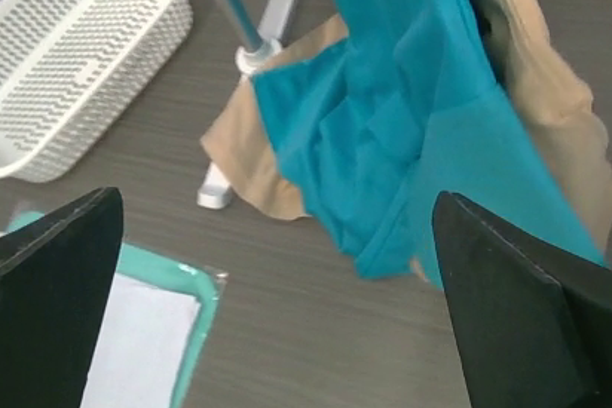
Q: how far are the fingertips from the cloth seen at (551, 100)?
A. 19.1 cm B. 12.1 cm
B

